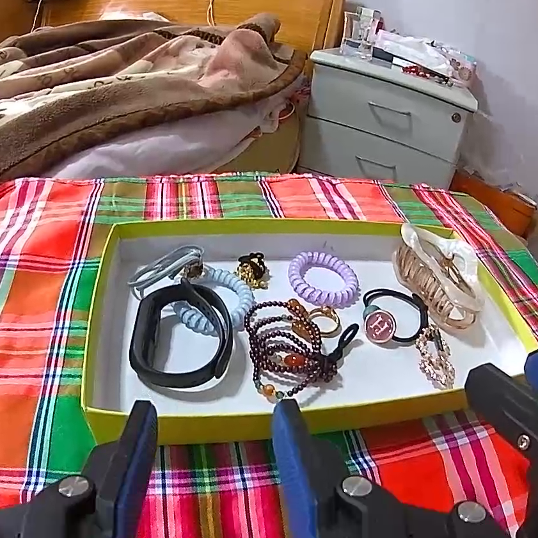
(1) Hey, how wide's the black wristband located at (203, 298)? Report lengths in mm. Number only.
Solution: 54
